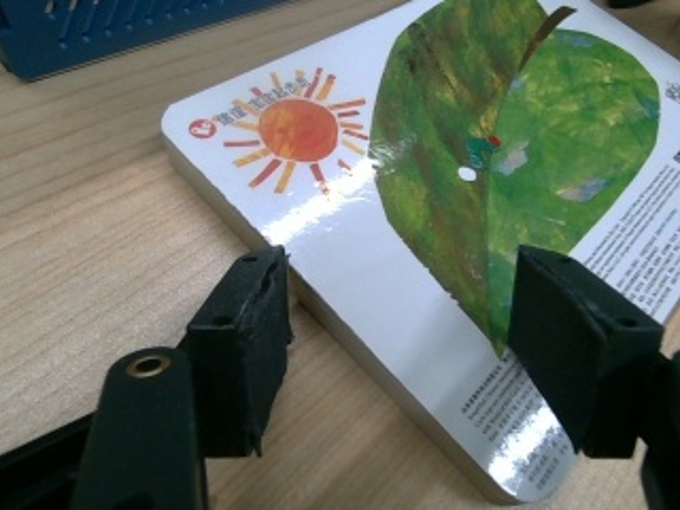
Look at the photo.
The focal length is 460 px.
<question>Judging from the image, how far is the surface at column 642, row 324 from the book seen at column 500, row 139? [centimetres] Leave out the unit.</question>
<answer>7.9</answer>
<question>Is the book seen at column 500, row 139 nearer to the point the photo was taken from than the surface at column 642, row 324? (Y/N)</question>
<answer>N</answer>
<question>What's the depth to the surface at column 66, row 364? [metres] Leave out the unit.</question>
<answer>0.096</answer>
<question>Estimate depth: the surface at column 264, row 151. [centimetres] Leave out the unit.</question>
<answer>11.1</answer>
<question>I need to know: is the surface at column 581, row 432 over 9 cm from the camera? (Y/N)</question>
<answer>N</answer>
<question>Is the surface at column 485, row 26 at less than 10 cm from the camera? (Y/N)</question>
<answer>N</answer>
